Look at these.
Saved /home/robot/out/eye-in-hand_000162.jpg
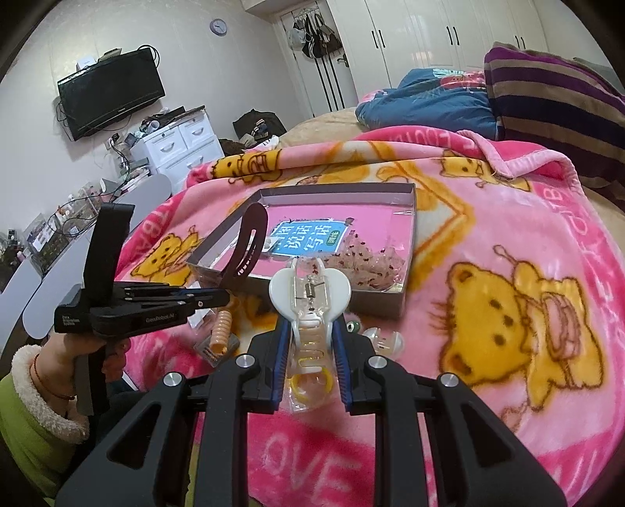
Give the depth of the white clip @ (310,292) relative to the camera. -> 11.9 cm
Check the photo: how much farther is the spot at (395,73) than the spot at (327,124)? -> 71.0 cm
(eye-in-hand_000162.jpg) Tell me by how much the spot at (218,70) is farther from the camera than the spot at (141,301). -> 152.9 cm
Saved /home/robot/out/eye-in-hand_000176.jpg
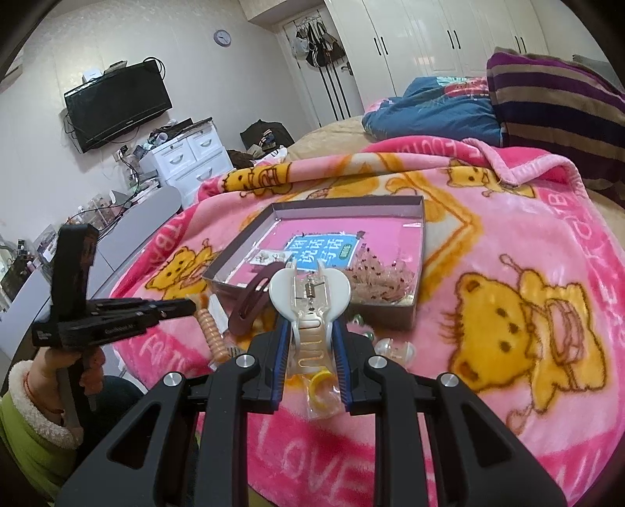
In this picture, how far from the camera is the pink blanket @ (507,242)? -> 25.6 cm
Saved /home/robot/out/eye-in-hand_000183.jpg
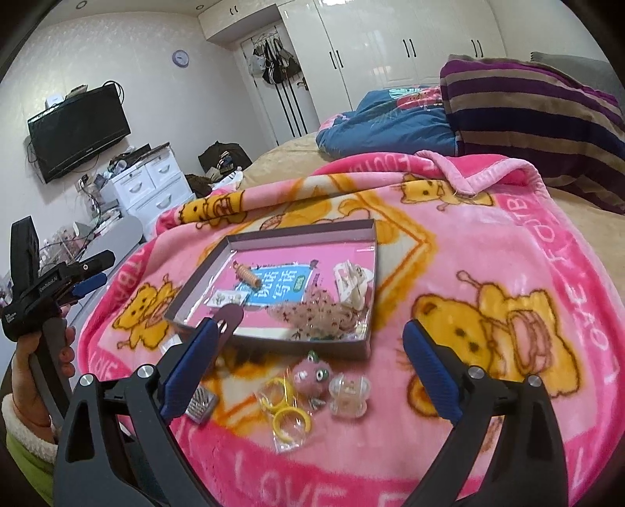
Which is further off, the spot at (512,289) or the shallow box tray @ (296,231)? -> the shallow box tray @ (296,231)
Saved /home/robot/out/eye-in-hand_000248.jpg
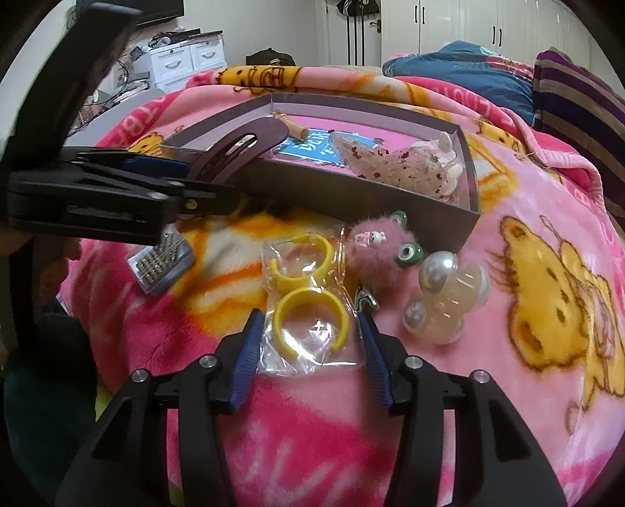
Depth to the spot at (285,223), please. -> 16.9 cm
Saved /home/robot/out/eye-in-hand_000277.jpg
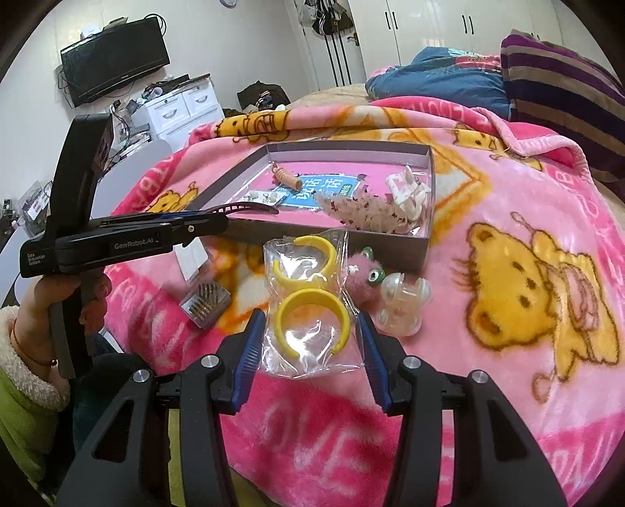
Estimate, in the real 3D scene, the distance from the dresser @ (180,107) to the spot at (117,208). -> 114.1 cm
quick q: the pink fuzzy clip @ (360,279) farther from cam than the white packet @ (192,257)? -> nope
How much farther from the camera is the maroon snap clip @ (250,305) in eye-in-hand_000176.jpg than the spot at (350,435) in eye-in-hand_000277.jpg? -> 15.2 cm
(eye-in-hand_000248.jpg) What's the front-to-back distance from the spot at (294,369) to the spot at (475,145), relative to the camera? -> 17.3 cm
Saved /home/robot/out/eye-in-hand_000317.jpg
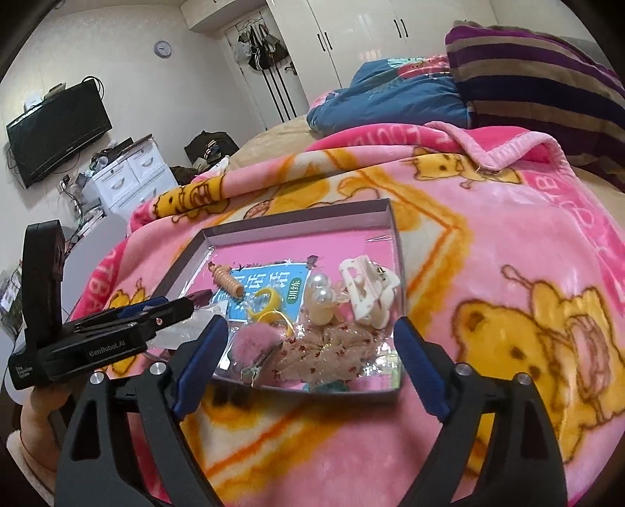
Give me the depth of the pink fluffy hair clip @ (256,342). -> 16.6 cm
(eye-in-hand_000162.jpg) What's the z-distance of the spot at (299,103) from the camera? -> 300.4 cm
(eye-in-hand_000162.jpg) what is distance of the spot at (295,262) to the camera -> 13.3 cm
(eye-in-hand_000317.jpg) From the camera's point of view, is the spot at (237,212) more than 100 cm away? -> nope
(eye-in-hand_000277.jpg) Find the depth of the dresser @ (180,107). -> 112.1 cm
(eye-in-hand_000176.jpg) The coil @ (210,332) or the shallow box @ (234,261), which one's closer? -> the coil
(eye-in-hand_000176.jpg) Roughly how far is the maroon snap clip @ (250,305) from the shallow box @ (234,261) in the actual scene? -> 15.6 cm
